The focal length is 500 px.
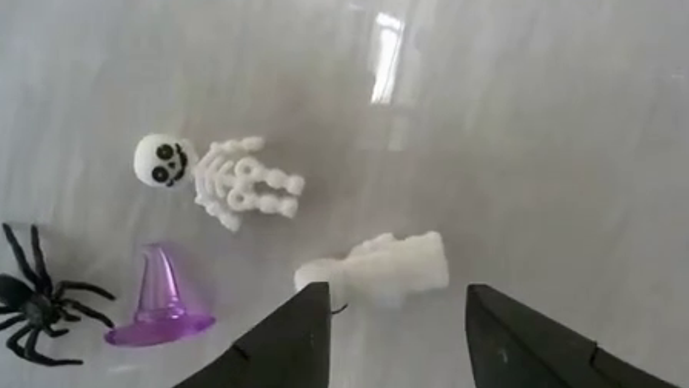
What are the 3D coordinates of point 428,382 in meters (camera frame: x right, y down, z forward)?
(0.022, 0.050, 0.130)

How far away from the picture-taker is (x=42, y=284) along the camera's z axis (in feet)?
0.365

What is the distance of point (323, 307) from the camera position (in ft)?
0.303

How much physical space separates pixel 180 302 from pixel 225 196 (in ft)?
0.096

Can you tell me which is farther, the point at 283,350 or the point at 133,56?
the point at 133,56

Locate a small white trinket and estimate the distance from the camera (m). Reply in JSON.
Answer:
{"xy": [376, 270], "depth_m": 0.113}

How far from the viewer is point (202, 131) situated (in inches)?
4.45

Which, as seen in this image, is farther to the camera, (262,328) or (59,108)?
(59,108)

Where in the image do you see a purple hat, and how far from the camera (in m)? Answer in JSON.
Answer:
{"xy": [159, 299], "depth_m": 0.115}

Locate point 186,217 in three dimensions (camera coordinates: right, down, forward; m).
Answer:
(-0.036, 0.006, 0.115)

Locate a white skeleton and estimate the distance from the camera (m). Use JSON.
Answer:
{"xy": [223, 180], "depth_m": 0.106}

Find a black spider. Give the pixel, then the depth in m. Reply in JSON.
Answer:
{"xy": [28, 307], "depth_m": 0.111}

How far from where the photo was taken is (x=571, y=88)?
0.122 metres

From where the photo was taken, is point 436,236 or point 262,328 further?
point 436,236

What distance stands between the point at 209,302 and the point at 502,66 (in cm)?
8.9

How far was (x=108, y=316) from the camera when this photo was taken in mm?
116

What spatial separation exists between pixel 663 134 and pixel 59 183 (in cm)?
14.7

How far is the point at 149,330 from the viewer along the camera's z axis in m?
0.112

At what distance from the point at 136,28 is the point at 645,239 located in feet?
0.445

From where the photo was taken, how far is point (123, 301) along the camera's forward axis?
116mm

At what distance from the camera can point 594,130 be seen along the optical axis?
124 mm
